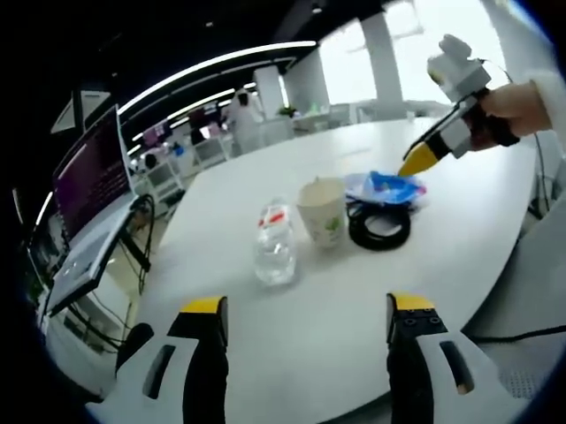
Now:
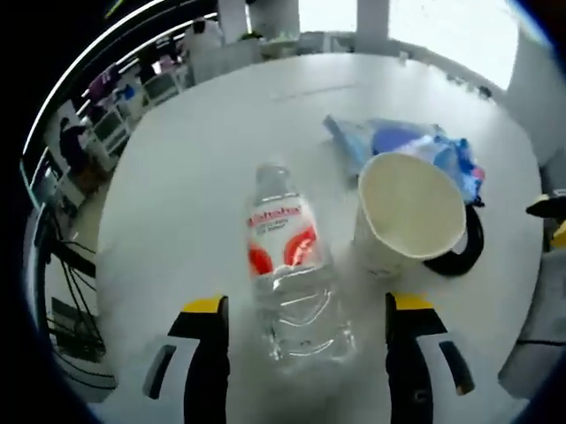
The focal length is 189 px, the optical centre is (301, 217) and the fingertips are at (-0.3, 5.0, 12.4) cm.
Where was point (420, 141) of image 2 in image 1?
[365, 177]
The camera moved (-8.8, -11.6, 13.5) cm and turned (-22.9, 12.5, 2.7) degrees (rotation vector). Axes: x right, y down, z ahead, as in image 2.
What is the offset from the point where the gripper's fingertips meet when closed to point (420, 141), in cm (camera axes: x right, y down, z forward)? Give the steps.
Same point in image 1: (365, 177)
Lens distortion: too large to triangulate
Depth by eye ≈ 21.0 cm
Right of the camera ≈ 16.6 cm
Down from the camera ≈ -10.6 cm
Offset = (right, down, depth) - fingertips = (16.6, -10.6, 21.0) - (-0.3, 5.0, 12.4) = (16.9, -15.6, 8.6) cm
Between the fingers? no
